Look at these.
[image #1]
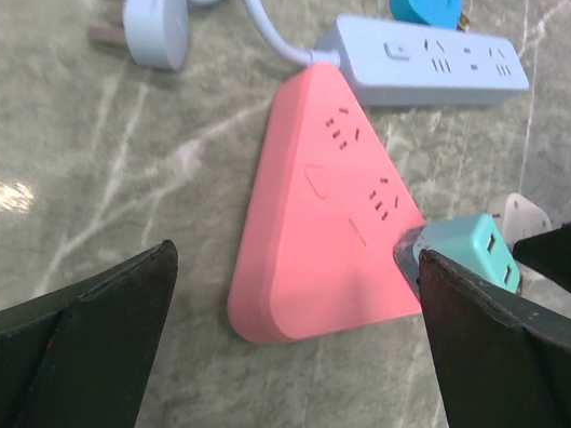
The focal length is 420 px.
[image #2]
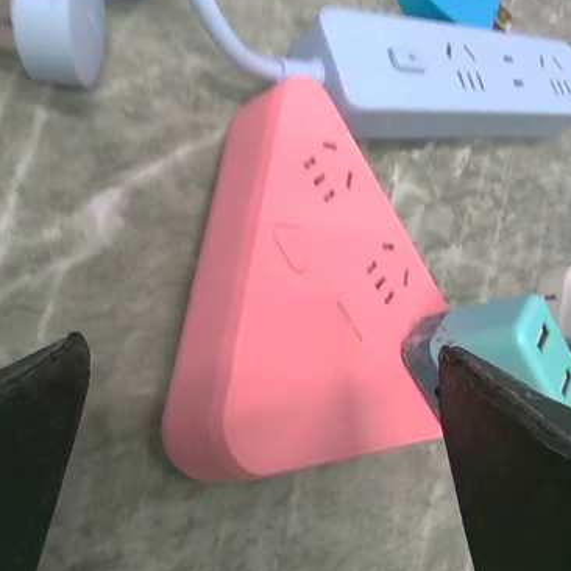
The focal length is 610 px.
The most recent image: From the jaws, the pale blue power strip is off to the right as seen in the photo.
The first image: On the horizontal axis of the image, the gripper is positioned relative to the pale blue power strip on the left.
